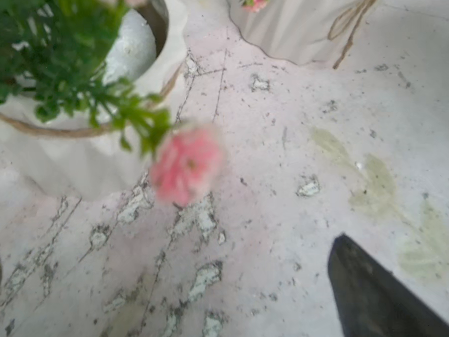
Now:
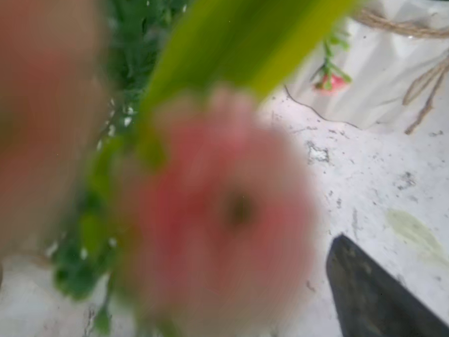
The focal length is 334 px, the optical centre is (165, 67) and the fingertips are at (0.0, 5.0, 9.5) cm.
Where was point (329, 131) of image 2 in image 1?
[272, 66]
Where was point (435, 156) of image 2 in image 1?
[357, 88]
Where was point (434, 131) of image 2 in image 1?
[359, 69]
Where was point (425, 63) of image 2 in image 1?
[347, 4]
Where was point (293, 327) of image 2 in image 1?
[226, 209]
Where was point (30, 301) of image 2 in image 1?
[11, 190]
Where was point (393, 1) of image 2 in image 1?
out of view
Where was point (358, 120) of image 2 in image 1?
[296, 57]
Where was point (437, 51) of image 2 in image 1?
out of view
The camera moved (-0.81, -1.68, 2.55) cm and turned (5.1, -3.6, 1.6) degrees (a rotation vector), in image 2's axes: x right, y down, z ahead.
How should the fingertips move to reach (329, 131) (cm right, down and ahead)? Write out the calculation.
In image 1: (272, 66)
Lens distortion: small, but non-square pixels can throw off triangulation
Estimated depth: about 18.6 cm
Right of the camera: about 9.1 cm
Down from the camera: about 3.3 cm
Offset = (right, down, depth) - fingertips = (9.1, 3.3, 18.6) - (0.0, 5.0, 9.5) = (9.1, -1.7, 9.1) cm
Between the fingers? no
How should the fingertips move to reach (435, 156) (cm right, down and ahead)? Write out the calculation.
In image 1: (357, 88)
Lens distortion: small
With the camera's turn undone = (357, 88) rotated by (-5.1, 3.6, -1.6) degrees = (389, 114)
Parallax in x = 389 - 435 = -46 px
Pixels from centre = 389 - 165 = 224 px
Depth = (focal length * move right - pixels from centre * move ahead) / parallax = (334 * (-0.81) - 224 * 2.55) / (-46) = (-270.54 - 571.2) / (-46) = -841.74 / (-46) = 18.3 cm
Right of the camera: about 14.8 cm
Down from the camera: about 4.6 cm
Offset = (right, down, depth) - fingertips = (14.8, 4.6, 18.3) - (0.0, 5.0, 9.5) = (14.8, -0.4, 8.8) cm
Between the fingers? no
